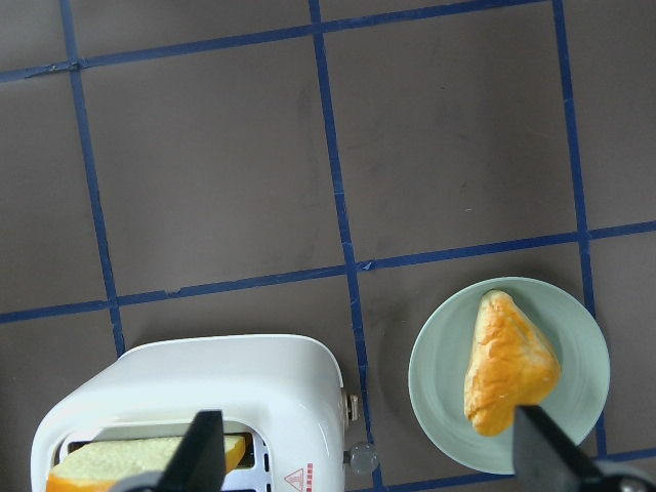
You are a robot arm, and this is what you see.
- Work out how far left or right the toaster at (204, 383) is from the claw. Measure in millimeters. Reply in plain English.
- To line the gripper up with the toaster at (204, 383), it needs to move 106 mm left.
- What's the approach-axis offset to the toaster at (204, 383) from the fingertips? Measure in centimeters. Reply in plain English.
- The along-axis distance from the fingertips to the toaster at (204, 383) works out to 18.7 cm.
